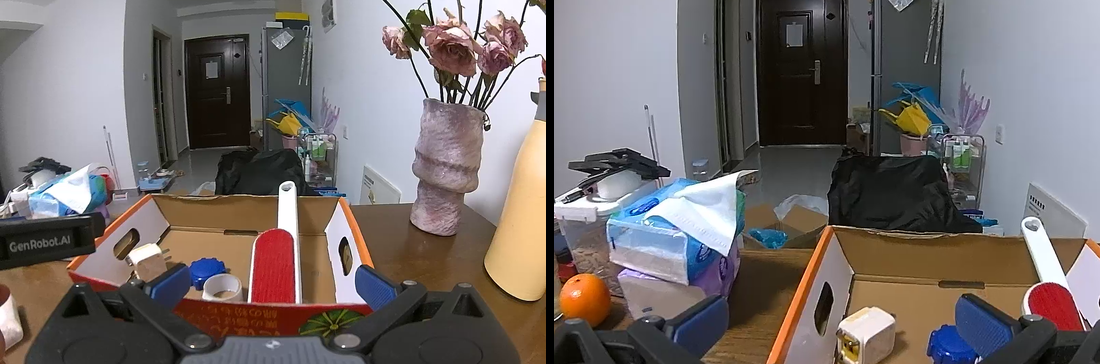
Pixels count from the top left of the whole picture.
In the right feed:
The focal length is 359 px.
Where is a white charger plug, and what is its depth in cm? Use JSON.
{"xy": [868, 337], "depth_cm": 27.8}
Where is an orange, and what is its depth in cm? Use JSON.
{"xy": [585, 300], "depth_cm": 29.8}
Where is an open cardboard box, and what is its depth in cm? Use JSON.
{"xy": [797, 310], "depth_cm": 26.2}
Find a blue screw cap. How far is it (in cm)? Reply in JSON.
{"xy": [947, 347], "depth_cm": 29.3}
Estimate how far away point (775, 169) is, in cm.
362.9
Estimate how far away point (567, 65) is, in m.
2.09
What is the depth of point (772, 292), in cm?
40.6
